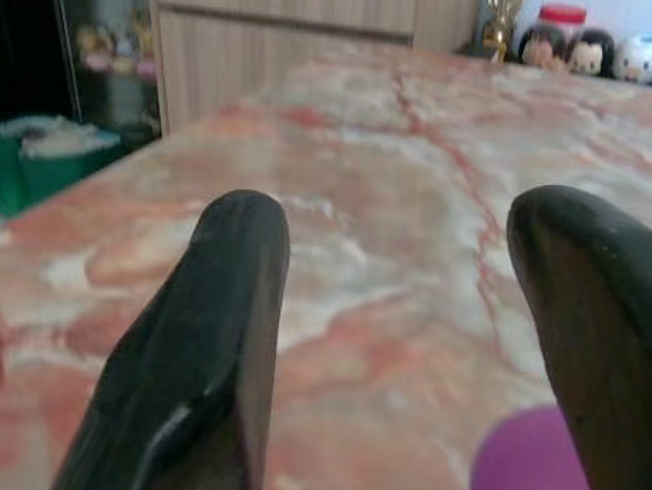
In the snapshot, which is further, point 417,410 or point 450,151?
point 450,151

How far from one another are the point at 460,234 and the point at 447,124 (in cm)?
23.3

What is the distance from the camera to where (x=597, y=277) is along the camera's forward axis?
0.246ft

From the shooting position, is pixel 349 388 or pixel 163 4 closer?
pixel 349 388

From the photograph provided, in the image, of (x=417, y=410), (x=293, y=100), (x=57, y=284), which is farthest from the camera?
(x=293, y=100)

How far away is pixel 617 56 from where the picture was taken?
1.367 meters

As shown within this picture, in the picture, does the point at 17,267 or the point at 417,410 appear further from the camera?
the point at 17,267

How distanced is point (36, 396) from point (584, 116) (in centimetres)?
64.3

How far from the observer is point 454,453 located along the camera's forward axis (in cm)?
27.1

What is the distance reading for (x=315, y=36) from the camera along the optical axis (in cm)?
108.5

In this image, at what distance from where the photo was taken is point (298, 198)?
46.7 cm

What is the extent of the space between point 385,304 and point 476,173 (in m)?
0.221

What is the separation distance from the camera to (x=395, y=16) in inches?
39.39

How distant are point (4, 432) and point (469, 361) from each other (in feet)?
0.765

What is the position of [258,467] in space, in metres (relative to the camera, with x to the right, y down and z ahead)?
(-0.008, 0.026, 0.069)

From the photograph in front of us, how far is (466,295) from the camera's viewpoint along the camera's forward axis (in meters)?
0.371

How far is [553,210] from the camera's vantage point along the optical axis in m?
0.091

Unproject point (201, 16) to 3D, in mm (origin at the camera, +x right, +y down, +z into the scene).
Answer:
(-261, -477, 1169)

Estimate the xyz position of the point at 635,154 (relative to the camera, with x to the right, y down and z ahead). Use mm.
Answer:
(315, -92, 587)

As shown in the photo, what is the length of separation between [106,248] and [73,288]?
0.045m

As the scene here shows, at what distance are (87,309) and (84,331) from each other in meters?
0.020

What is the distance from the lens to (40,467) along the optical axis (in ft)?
0.822

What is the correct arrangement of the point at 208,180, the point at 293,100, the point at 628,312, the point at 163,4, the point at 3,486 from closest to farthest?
the point at 628,312 < the point at 3,486 < the point at 208,180 < the point at 293,100 < the point at 163,4
